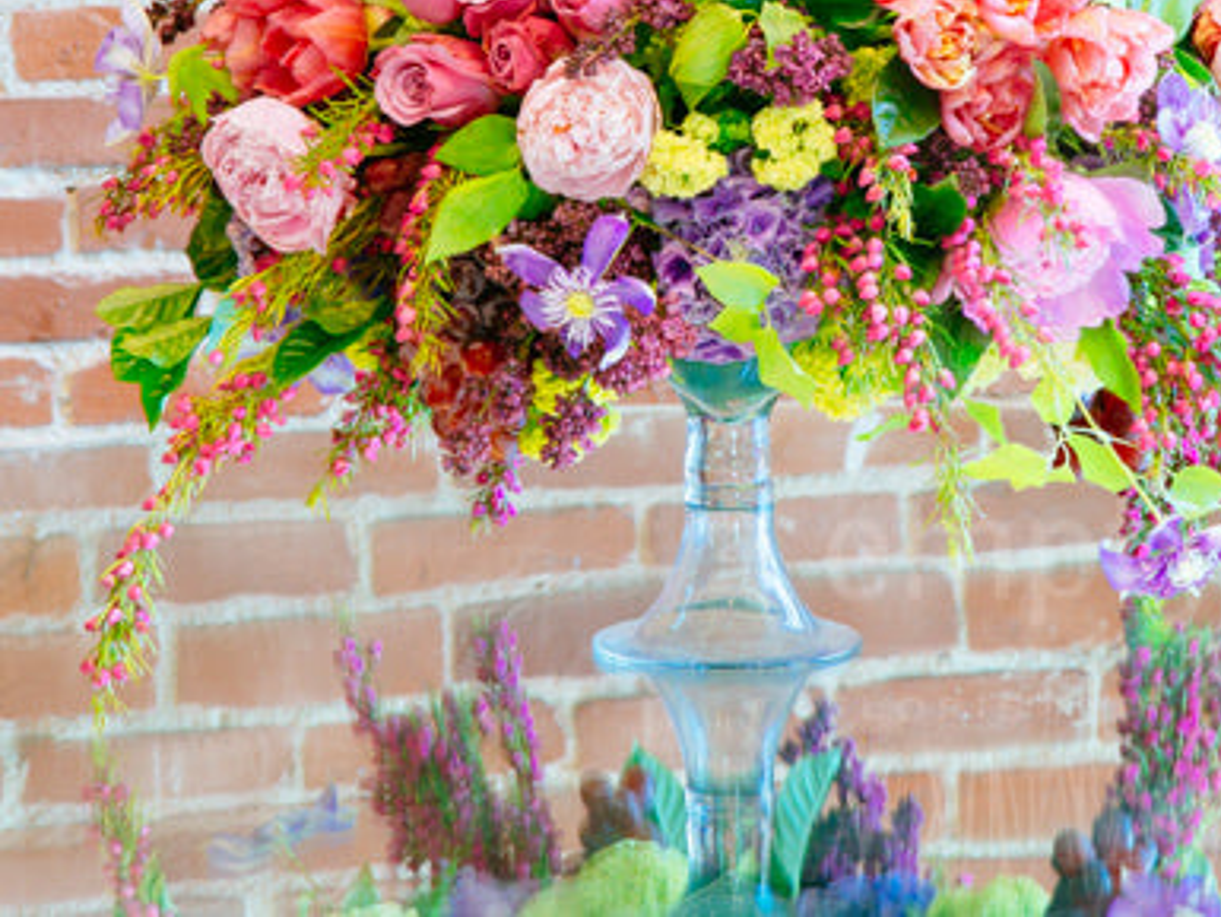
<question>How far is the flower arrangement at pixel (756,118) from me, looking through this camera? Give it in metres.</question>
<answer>~1.523 metres</answer>
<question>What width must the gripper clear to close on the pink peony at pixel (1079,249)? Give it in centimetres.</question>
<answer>~7.7 centimetres</answer>
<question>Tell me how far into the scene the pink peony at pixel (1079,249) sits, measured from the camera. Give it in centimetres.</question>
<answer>~152.5 centimetres</answer>
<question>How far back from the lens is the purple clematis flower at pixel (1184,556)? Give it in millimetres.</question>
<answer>~1564 millimetres</answer>
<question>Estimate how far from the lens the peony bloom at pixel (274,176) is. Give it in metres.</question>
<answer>~1.556 metres</answer>
